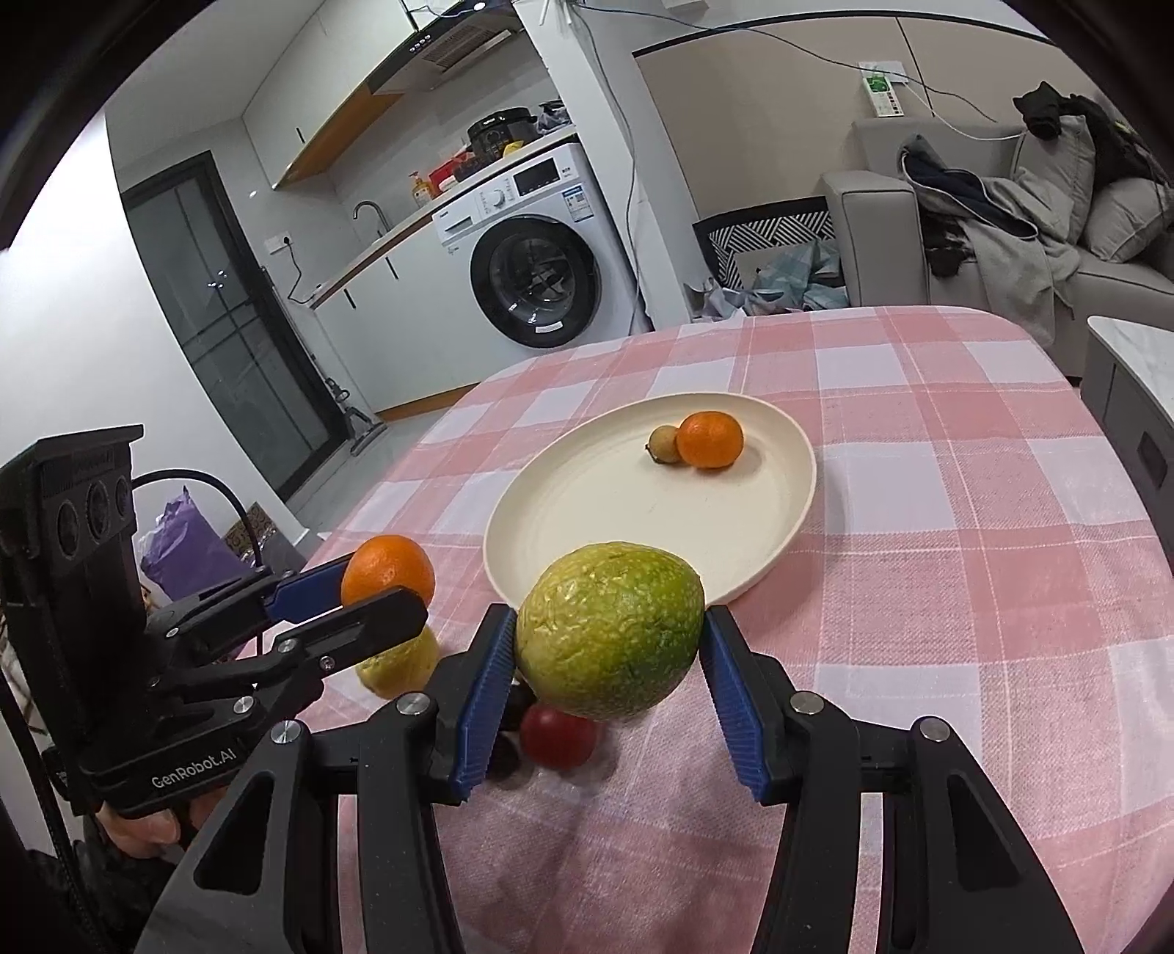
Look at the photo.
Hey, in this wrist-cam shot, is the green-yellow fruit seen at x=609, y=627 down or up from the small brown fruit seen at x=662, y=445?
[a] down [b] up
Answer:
[a] down
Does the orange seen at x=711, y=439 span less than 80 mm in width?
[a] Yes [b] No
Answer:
[a] Yes
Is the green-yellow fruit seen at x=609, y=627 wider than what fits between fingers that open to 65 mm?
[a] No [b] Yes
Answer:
[a] No
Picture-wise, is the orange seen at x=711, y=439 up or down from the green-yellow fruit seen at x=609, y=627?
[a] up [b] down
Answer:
[a] up
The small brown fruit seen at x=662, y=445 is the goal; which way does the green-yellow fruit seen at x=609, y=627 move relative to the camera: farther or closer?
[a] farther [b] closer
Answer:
[a] farther
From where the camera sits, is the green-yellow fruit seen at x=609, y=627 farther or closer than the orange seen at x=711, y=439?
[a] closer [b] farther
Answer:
[a] closer
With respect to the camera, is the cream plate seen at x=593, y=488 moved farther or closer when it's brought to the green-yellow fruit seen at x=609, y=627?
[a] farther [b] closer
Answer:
[b] closer
